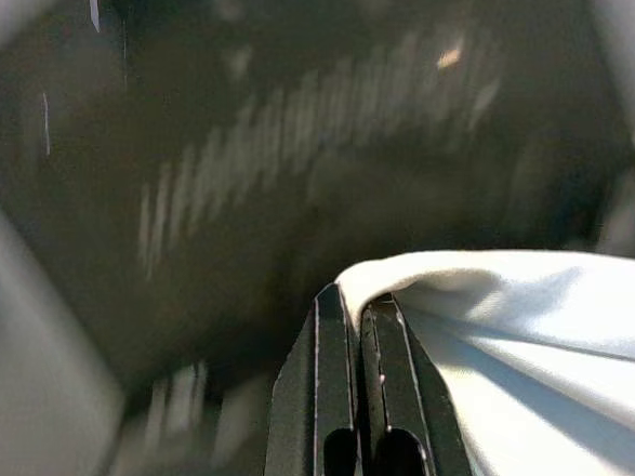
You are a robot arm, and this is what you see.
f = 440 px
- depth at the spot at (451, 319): 99 mm
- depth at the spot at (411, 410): 74 mm
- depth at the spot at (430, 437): 70 mm
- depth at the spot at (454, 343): 103 mm
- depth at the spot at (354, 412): 72 mm
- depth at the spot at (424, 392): 79 mm
